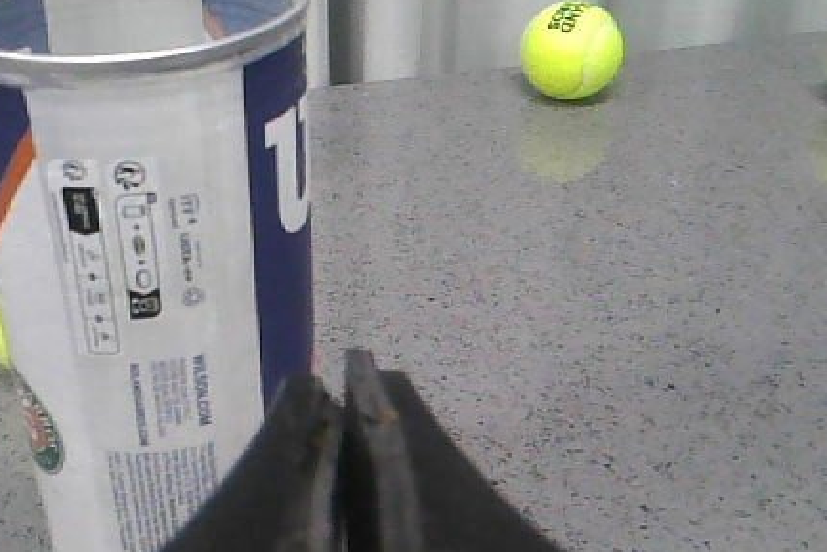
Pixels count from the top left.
Prompt: Going from the can at pixel x=123, y=81 to the tennis ball at pixel x=573, y=39, what are the camera-frame left/right, up/down and forward/back distances?
Response: Right by 191 mm; up by 94 mm; forward by 450 mm.

Prompt: Is the tennis ball too wide for a 48 mm grip? (yes/no)
Response: Yes.

